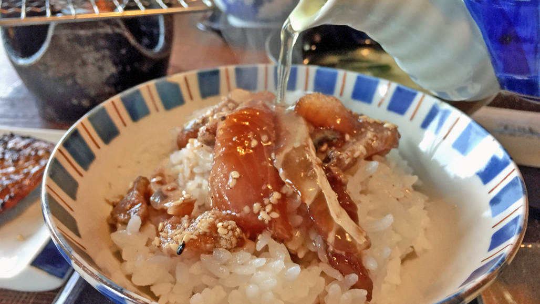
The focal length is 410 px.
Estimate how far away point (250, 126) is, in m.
0.138
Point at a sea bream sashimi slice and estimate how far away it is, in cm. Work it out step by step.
Location: (248, 171)
Endpoints: (238, 108), (258, 233)
Size in pixels = √((258 − 238)² + (233 − 108)²) = 127 px
Real size ≈ 4.0 cm
Distance from the camera = focal length × real size / size in pixels = 410 × 4.0 / 127 = 12.9 cm
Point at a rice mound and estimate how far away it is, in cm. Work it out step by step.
Location: (270, 256)
Endpoints: (113, 276), (426, 226)
Size in pixels = √((426 − 113)² + (276 − 226)²) = 317 px
Real size ≈ 9.7 cm
Distance from the camera = focal length × real size / size in pixels = 410 × 9.7 / 317 = 12.5 cm
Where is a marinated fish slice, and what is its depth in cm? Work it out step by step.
Location: (322, 200)
Endpoints: (278, 113), (370, 299)
Size in pixels = √((370 − 278)² + (299 − 113)²) = 208 px
Real size ≈ 6.2 cm
Distance from the camera = focal length × real size / size in pixels = 410 × 6.2 / 208 = 12.2 cm
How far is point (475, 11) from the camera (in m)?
0.121
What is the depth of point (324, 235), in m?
0.123
